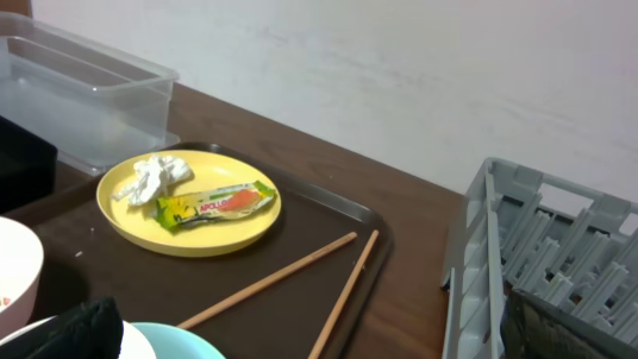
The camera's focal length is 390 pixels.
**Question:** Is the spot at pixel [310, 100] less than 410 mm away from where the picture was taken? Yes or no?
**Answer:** No.

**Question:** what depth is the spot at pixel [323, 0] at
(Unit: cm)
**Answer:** Approx. 58.6 cm.

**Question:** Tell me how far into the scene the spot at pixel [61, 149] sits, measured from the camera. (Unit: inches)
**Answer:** Approx. 17.0 in.

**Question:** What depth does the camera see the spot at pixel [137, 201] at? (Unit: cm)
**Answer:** Approx. 35.7 cm.

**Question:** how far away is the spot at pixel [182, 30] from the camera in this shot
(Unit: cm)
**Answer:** Approx. 70.5 cm.

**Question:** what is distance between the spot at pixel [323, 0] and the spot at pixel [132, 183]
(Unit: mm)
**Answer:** Approx. 395 mm.

